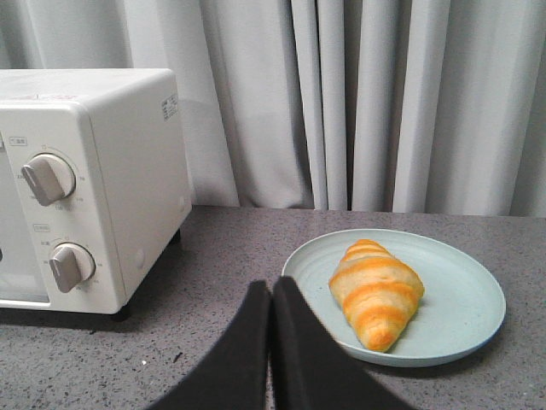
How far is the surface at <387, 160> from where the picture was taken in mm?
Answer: 608 millimeters
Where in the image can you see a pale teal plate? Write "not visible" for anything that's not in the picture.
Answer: <465, 299>
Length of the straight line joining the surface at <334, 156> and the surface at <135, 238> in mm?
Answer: 308 millimeters
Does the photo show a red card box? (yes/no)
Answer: no
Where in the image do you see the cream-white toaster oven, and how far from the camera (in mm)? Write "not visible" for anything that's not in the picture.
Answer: <95, 171>, 324 millimeters
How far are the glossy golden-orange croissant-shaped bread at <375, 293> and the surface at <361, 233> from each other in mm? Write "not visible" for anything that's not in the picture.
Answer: 142 millimeters
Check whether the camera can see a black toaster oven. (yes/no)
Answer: no
